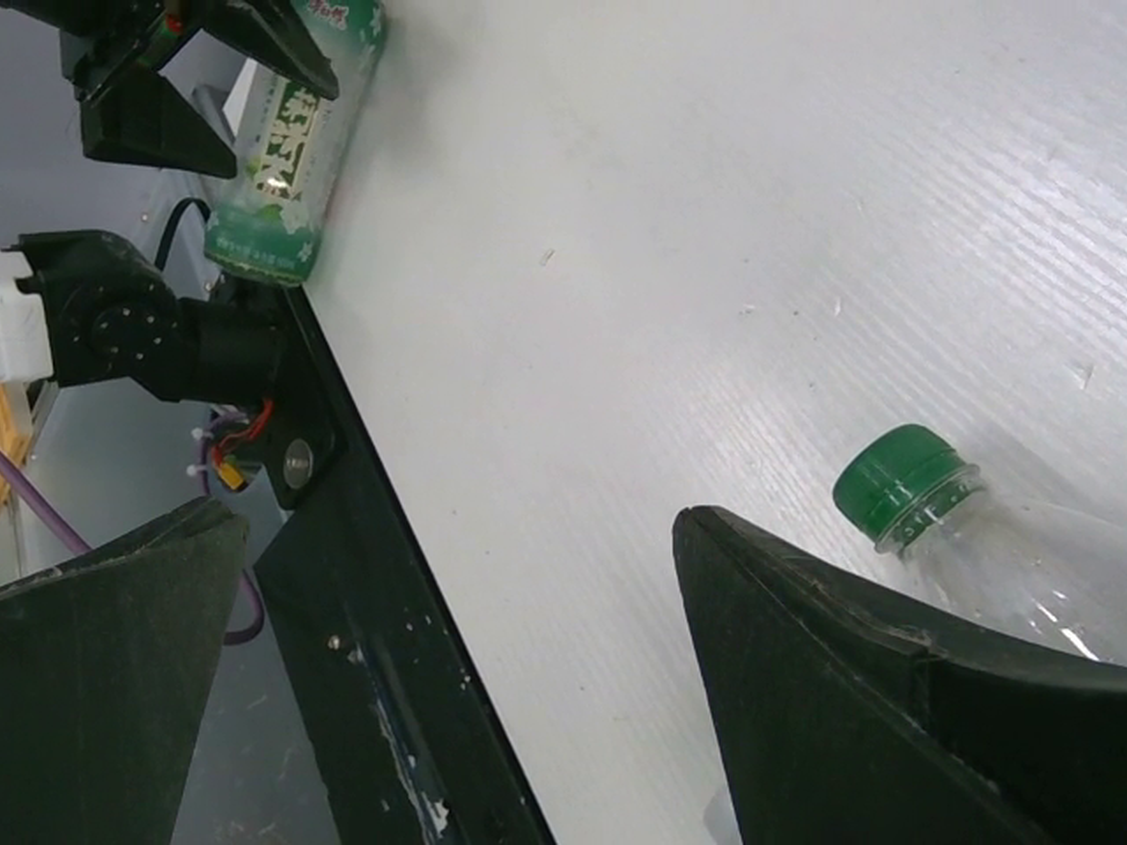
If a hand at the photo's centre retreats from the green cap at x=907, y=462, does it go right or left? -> Left
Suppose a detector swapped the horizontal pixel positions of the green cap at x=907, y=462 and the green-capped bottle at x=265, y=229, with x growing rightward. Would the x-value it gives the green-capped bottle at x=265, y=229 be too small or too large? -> Too large
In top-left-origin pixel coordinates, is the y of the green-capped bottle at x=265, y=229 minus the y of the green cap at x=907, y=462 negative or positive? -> Negative
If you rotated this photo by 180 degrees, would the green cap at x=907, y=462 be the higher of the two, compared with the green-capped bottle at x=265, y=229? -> Yes
